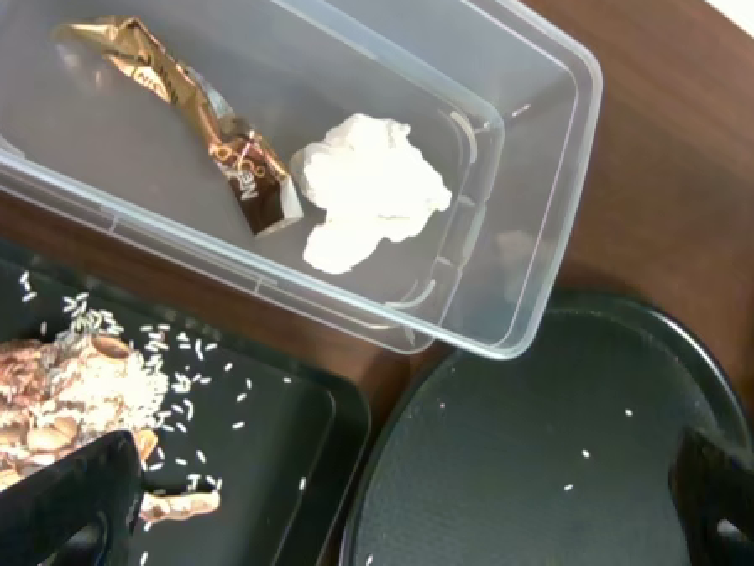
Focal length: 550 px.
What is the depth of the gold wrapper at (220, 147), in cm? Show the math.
Physical size ≈ 14.0 cm
Edges: (95, 20), (293, 221)
Apparent size = √((293 − 95)² + (221 − 20)²) = 282 px
Depth = focal length × physical size ÷ apparent size = 550 × 14.0 ÷ 282 = 27.3 cm
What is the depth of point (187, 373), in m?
0.309
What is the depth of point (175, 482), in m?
0.302
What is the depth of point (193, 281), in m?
0.318
